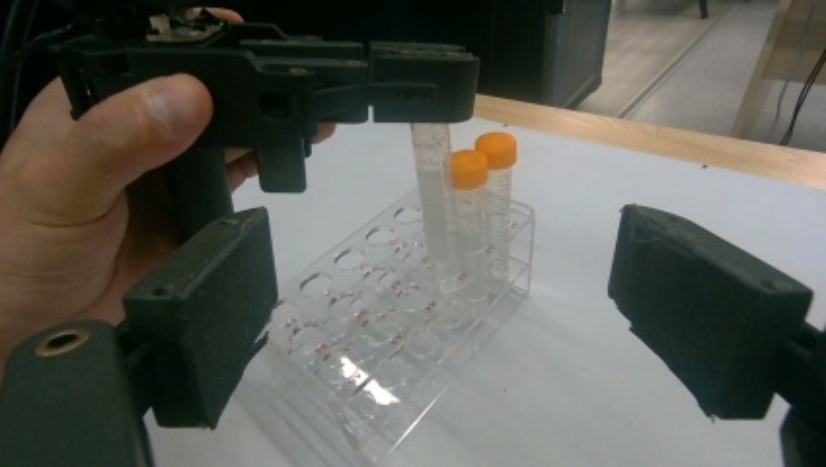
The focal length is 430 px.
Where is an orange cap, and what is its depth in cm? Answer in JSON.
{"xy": [468, 160], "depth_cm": 20.1}
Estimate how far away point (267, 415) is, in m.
0.244
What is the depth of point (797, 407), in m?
0.065
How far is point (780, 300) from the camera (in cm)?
6.5
